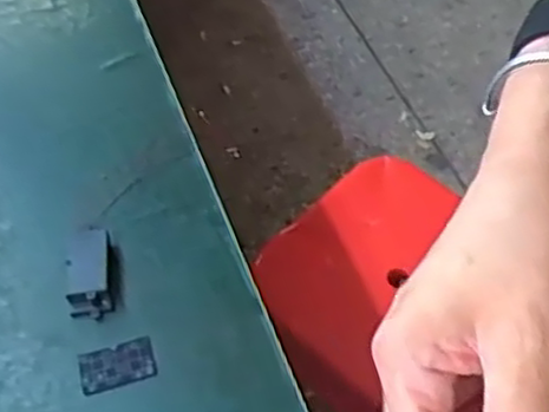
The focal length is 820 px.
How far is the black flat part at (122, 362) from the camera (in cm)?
55.8
